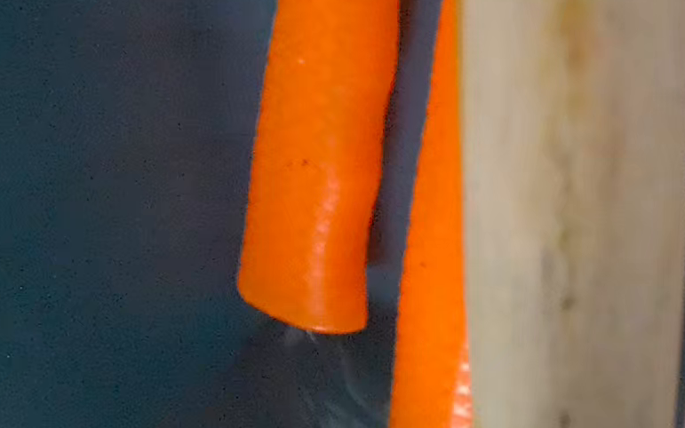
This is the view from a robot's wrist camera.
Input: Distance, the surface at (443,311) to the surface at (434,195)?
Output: Best guess: 2cm.
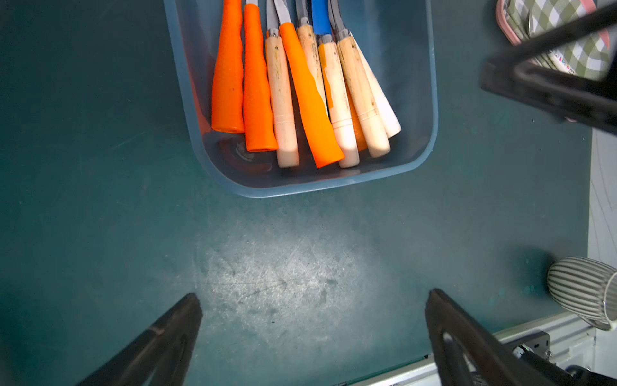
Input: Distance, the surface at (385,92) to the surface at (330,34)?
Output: Best guess: 10cm.
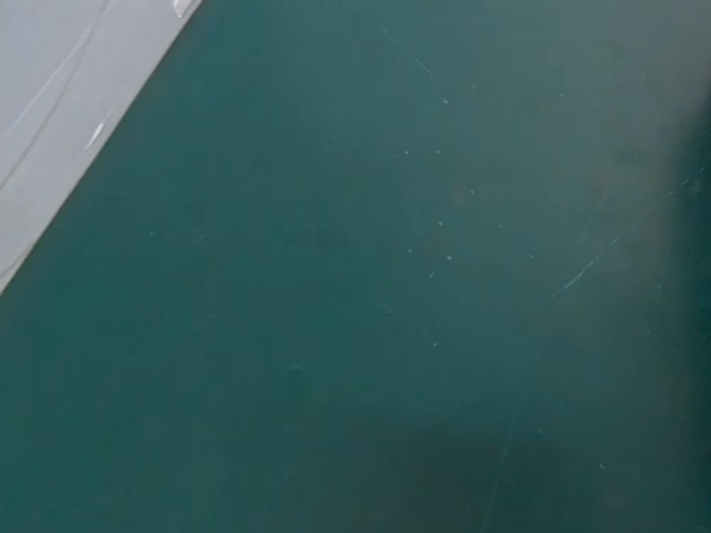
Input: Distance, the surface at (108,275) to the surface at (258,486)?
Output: Best guess: 12cm.
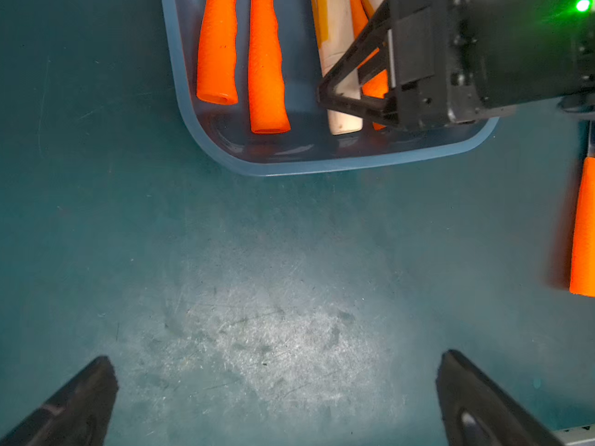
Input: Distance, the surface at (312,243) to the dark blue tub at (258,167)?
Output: Best guess: 11cm.
